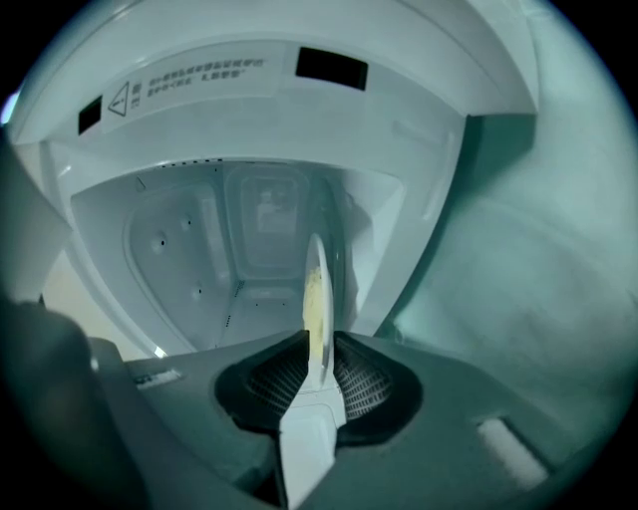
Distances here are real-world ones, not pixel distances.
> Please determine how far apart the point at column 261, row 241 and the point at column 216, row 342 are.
Around 219 millimetres.
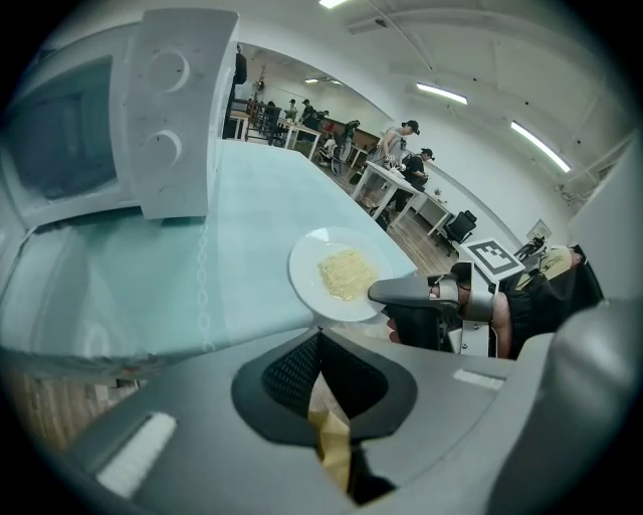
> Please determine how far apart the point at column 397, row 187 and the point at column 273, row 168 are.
Around 1637 millimetres.
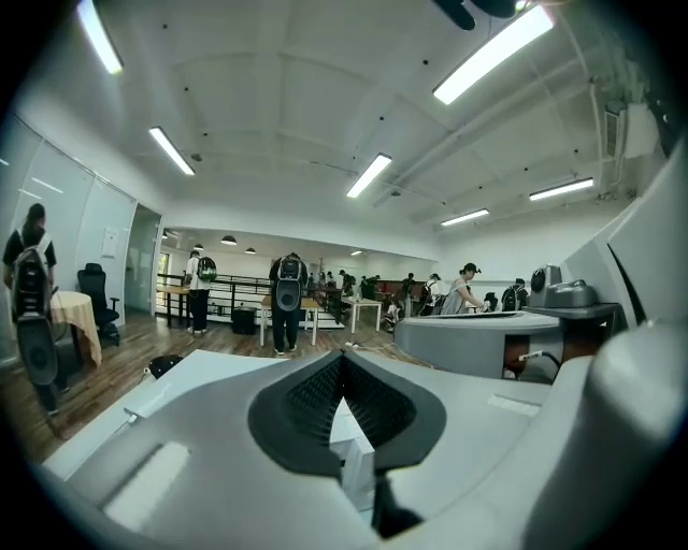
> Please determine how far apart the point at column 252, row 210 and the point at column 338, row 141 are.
Around 2309 millimetres.
